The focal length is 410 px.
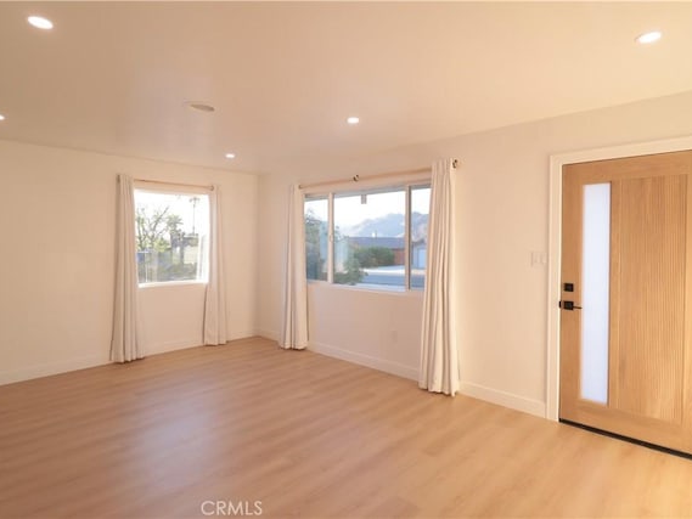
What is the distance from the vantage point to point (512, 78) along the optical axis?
2567mm

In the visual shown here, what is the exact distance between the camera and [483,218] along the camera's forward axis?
3.80m

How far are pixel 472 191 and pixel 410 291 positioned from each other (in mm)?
1281

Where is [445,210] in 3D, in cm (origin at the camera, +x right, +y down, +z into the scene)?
(97, -47, 395)

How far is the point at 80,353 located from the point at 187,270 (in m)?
1.61

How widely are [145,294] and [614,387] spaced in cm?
520

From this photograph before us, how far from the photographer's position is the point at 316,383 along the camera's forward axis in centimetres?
429

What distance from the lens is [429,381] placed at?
4.02m

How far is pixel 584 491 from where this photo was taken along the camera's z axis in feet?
7.78

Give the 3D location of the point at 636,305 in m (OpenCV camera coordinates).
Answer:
(2.15, 0.34, 2.97)

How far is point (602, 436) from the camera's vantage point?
10.1 feet

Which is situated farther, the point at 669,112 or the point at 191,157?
the point at 191,157

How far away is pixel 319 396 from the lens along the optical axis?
391 cm

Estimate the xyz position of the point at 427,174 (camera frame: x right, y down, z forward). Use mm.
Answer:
(850, -885, 4245)

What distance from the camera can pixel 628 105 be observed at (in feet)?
9.73

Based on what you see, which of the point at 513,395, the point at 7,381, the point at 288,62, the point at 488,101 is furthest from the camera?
the point at 7,381

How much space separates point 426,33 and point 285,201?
162 inches

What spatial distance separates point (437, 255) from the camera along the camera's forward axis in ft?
13.1

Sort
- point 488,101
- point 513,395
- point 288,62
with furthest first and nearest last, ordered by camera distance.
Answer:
point 513,395 > point 488,101 > point 288,62

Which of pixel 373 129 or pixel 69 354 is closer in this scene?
pixel 373 129

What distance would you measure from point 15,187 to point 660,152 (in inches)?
231

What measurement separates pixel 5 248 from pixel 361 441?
4.12m

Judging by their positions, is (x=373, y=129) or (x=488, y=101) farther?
(x=373, y=129)
